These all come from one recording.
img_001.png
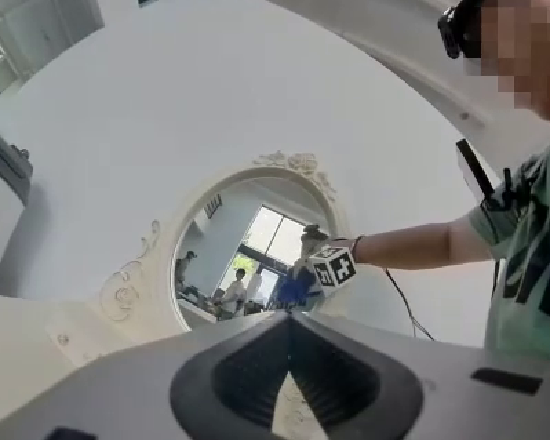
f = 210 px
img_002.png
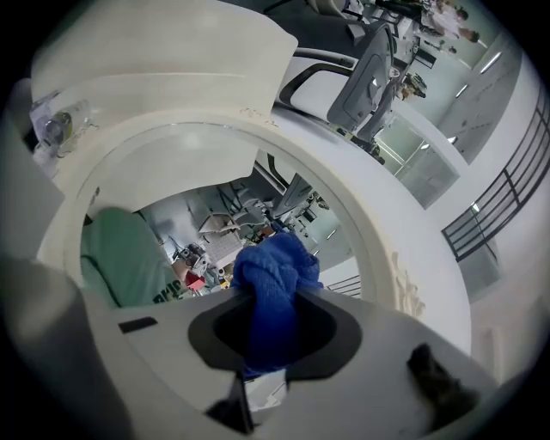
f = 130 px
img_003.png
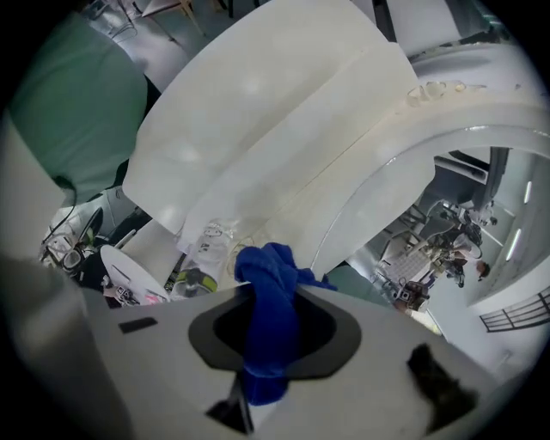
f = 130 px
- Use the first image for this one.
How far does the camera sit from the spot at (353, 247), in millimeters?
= 459
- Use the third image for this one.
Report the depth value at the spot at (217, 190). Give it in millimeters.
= 248
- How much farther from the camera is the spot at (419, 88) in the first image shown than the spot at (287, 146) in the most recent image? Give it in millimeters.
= 2887
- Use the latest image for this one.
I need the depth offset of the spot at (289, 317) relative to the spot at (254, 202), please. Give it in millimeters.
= -187
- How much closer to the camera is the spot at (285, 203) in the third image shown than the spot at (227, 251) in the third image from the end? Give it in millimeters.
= 356
